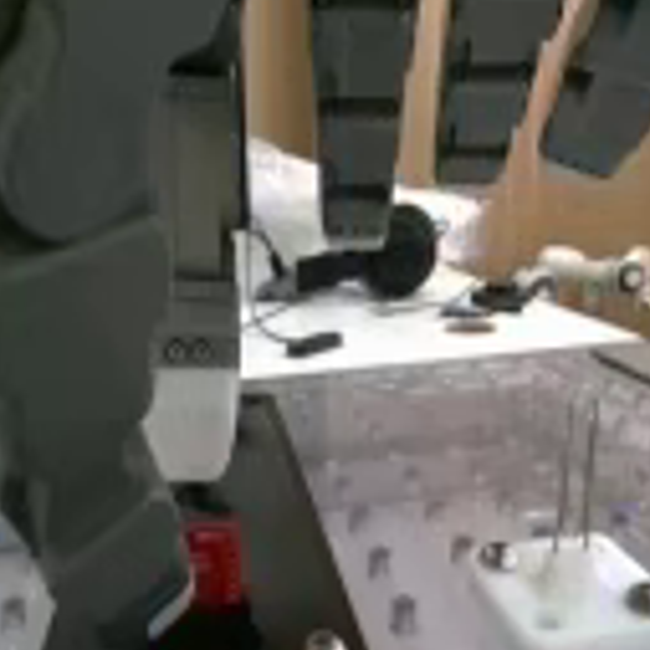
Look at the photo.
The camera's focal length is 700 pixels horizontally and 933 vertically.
[request] Pick the farther one: the surface at column 642, row 186 or the surface at column 273, row 299.
[A] the surface at column 273, row 299 [B] the surface at column 642, row 186
[reply] B
[request] distance camera the surface at column 642, row 248
[A] 2797 mm [B] 1314 mm
[reply] A
[request] The surface at column 611, row 263 vs the surface at column 514, row 412, which is nearer the lens?
[A] the surface at column 514, row 412 [B] the surface at column 611, row 263
[reply] A
[request] Say the depth of the surface at column 565, row 376.
[A] 655 mm [B] 2204 mm [C] 357 mm [D] 1201 mm
[reply] C
[request] What's the 3D distance the surface at column 514, row 412 to the surface at column 642, row 248?
[A] 1084 mm [B] 680 mm [C] 2758 mm [D] 1729 mm
[reply] C
[request] What's the straight distance from the surface at column 560, row 580 over to the surface at column 565, row 376?
[A] 204 mm [B] 367 mm
[reply] A
[request] How far is the surface at column 560, row 580 from me, looking through this camera?
[A] 165 mm [B] 269 mm [C] 438 mm [D] 715 mm
[reply] A
